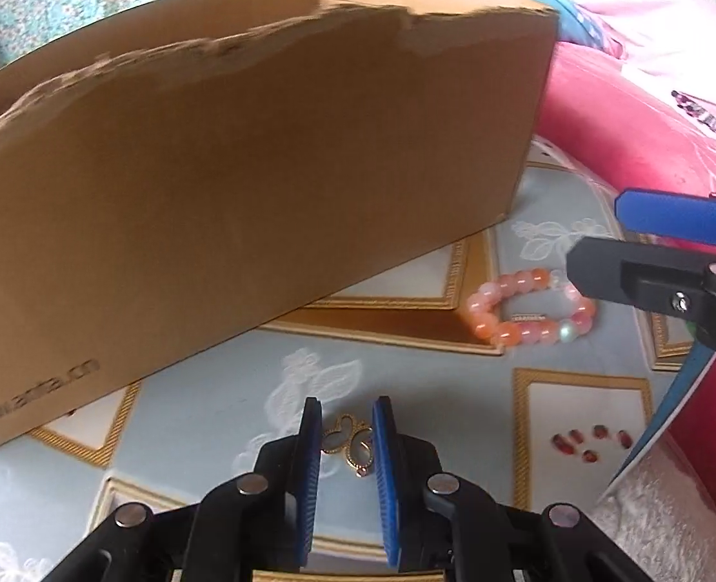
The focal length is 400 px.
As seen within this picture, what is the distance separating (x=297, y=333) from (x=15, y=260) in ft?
0.343

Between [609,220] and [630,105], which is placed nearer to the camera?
[609,220]

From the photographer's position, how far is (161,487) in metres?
0.109

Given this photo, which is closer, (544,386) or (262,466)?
(262,466)

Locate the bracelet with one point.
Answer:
[504, 333]

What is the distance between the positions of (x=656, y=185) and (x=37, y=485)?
402mm

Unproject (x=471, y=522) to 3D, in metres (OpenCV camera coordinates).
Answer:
(0.022, 0.043, 0.063)

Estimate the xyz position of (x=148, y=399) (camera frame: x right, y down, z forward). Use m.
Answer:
(-0.079, 0.040, 0.130)

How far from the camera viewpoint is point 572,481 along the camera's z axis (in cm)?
11.0

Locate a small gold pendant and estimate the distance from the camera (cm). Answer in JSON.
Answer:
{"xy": [353, 446], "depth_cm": 12.2}

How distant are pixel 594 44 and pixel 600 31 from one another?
31 millimetres

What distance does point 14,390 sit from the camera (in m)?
0.099

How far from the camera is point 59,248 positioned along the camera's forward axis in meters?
0.083

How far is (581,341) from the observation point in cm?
14.9

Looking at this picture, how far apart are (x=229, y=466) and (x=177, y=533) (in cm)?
5.3

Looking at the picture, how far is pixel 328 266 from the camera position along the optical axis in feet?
0.491

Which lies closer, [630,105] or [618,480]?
[618,480]

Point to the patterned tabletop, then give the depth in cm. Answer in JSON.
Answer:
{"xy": [571, 419], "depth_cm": 12.6}

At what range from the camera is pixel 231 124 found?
0.090 m

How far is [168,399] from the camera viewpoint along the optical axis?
131 mm
